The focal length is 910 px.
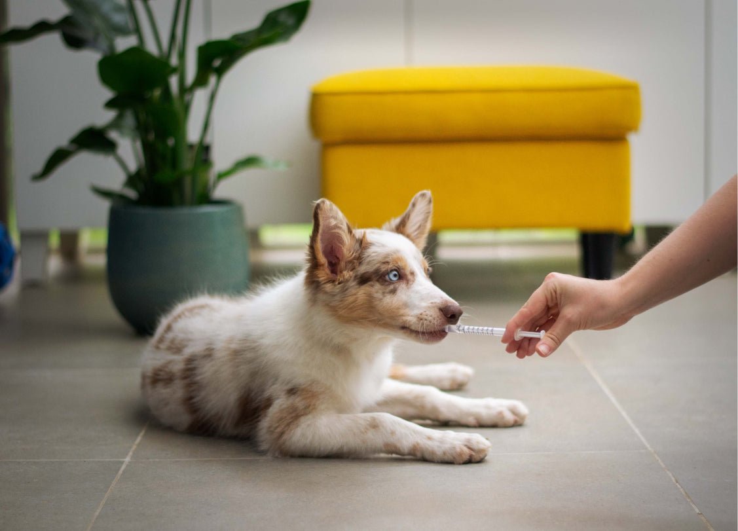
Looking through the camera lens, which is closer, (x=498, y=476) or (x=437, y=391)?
(x=498, y=476)

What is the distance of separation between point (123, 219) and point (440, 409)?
4.51 ft

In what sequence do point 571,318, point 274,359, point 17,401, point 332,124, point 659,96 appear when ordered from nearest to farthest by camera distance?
point 571,318 < point 274,359 < point 17,401 < point 332,124 < point 659,96

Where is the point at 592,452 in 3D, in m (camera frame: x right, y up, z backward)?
(0.48, -0.40, -1.96)

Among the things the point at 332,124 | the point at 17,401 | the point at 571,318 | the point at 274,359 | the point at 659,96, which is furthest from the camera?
the point at 659,96

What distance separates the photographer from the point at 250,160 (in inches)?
121

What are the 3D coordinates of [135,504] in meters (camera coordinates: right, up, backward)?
(-0.44, -0.45, -1.70)

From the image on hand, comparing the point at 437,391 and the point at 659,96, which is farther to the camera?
the point at 659,96

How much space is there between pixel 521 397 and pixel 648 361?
1.82 ft

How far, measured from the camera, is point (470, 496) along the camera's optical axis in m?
1.71

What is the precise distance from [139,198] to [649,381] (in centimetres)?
175

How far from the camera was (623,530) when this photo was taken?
1.56m

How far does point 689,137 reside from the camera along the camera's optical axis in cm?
395

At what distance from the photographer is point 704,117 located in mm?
3957

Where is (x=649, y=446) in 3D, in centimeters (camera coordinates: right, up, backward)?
(62, -40, -199)

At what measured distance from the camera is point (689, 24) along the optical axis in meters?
3.94

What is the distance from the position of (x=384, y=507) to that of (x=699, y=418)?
0.92 metres

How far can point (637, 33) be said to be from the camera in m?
3.94

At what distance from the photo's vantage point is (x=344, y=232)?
1902 mm

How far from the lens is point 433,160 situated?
11.1 feet

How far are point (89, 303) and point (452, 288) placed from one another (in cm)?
146

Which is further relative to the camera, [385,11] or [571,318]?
[385,11]

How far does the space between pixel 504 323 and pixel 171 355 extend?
1346 mm
